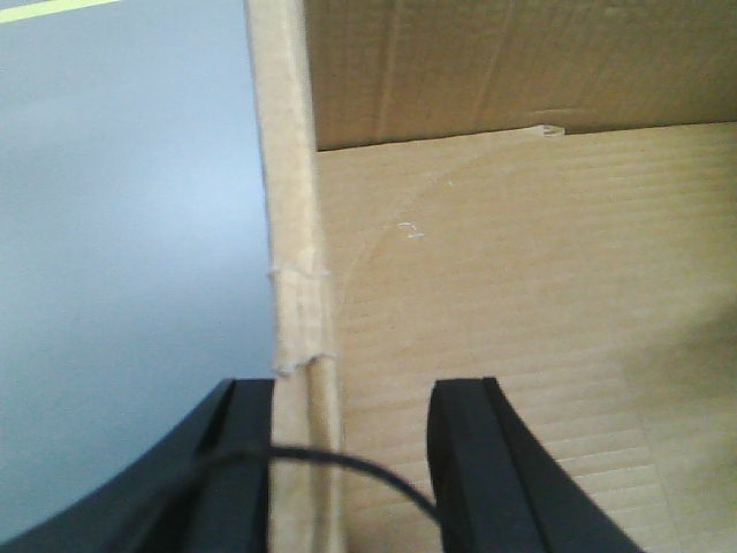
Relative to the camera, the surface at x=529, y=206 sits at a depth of 312 millimeters.
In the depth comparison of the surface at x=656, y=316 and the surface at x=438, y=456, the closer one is the surface at x=438, y=456.
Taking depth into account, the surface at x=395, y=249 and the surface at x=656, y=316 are 137 millimeters apart.
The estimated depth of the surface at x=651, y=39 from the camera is 276 millimeters.
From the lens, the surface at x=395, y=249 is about 302 millimeters away.
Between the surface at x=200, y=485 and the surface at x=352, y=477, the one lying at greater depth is the surface at x=352, y=477.
